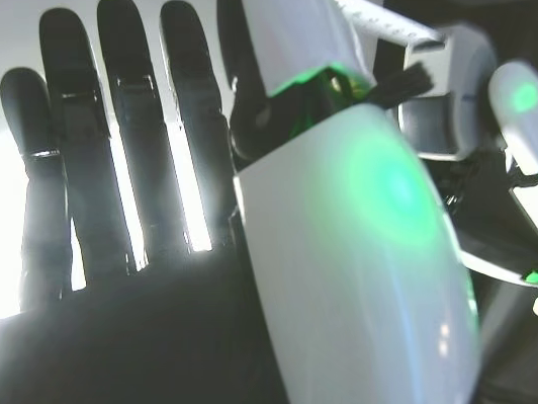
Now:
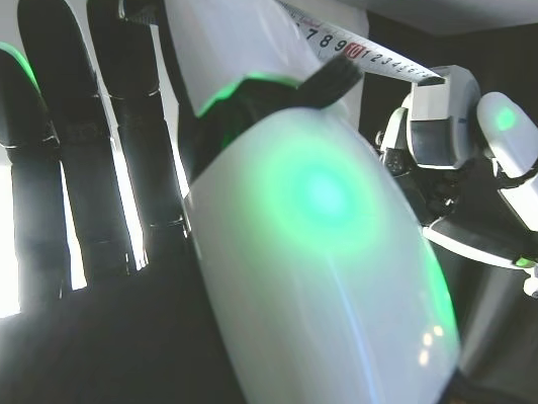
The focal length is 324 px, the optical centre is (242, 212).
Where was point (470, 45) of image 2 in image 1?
[503, 17]
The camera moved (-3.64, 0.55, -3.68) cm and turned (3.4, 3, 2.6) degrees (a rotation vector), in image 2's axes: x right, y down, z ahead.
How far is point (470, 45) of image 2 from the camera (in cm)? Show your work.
Match in image 1: (503, 17)
Lens distortion: too large to triangulate
Depth ≈ 54.0 cm
